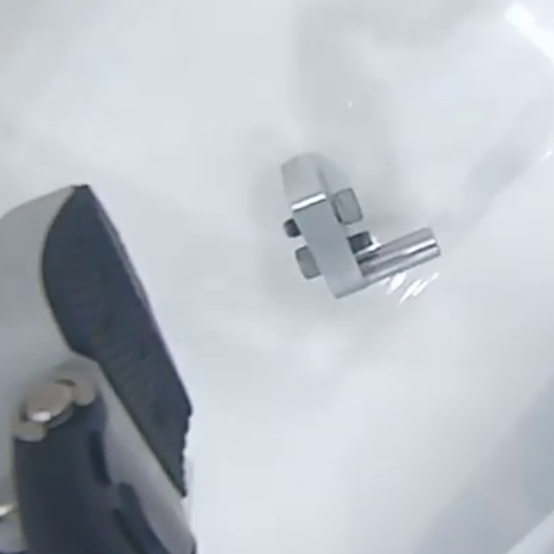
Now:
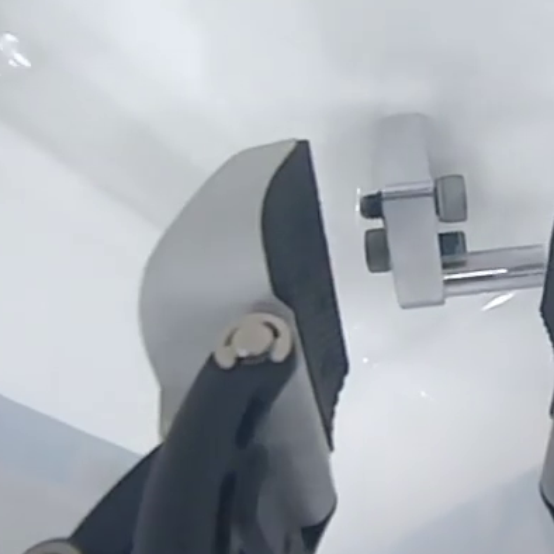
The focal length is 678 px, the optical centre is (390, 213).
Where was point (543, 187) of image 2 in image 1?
[410, 190]
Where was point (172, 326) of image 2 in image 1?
moved
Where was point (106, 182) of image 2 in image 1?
hidden
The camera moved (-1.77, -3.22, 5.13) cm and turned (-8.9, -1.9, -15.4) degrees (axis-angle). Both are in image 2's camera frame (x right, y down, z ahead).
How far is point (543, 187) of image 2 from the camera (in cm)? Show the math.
In image 1: (410, 190)
Lens distortion: small
Without the rotation = (410, 190) rotated by (8.9, 1.9, 15.4) degrees = (453, 94)
Shift in y = 94 - 187 = -93 px
Pixels from centre = 94 - 213 = -119 px
Depth = (focal length * move down - pixels from centre * move ahead) / shift = (678 * (-3.22) - (-119) * 5.13) / (-93) = (-2183.16 - (-610.47)) / (-93) = -1572.69 / (-93) = 16.9 cm
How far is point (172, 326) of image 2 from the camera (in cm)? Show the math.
In image 1: it moved, so can't triangulate
Depth by eye ~ 10.3 cm
